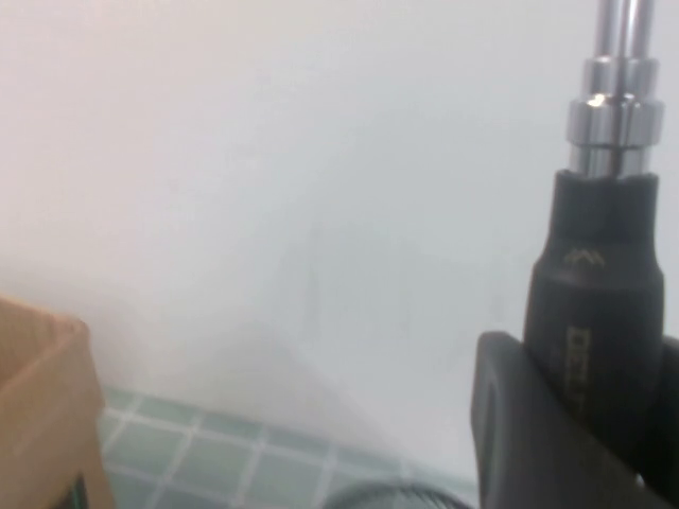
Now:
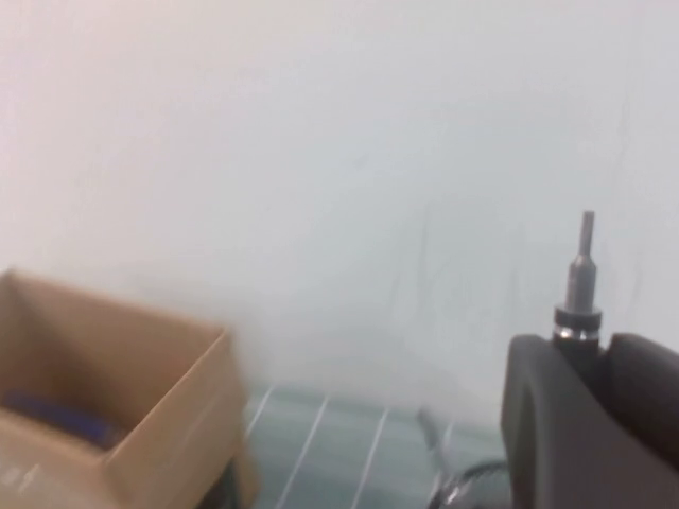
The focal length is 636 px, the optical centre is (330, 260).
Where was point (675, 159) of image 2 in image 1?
hidden
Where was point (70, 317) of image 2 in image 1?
out of view
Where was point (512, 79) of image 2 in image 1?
[440, 53]
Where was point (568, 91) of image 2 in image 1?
[496, 73]
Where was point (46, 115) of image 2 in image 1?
out of view
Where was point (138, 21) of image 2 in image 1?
out of view
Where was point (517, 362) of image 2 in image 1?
on the gripper
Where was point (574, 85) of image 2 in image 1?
[503, 67]
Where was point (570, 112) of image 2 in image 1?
[496, 97]
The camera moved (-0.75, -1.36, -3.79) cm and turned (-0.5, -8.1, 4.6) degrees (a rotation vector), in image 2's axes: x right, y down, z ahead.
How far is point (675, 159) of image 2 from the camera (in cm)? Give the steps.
Match in image 1: hidden, so can't triangulate
Depth ~ 33.7 cm
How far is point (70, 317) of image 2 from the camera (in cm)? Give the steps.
Match in image 1: out of view, so can't triangulate
Depth ~ 48.1 cm
